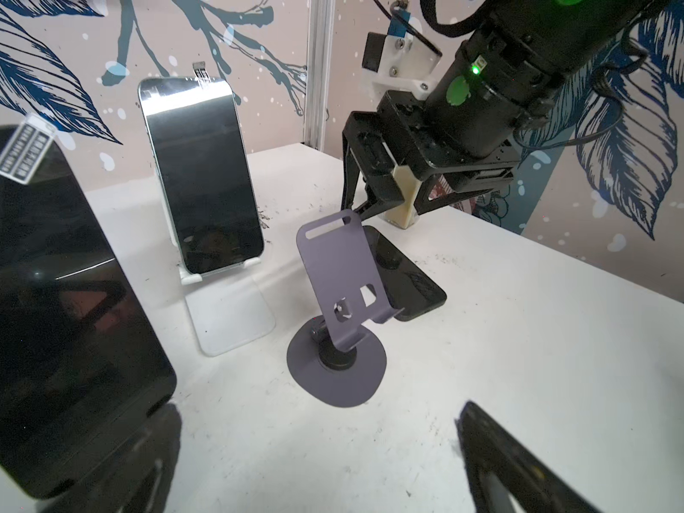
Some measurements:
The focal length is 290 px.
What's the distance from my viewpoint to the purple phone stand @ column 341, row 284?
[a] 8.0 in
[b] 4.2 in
[a]
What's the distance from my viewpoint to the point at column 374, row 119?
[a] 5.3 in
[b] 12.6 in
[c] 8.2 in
[c]
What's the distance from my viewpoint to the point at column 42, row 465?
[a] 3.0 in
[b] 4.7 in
[b]
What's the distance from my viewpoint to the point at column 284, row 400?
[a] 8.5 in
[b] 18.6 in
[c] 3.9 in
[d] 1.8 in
[a]
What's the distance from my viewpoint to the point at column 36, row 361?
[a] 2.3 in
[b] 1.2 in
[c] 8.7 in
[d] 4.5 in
[d]
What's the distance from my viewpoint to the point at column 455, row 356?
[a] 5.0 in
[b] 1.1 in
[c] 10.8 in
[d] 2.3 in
[c]
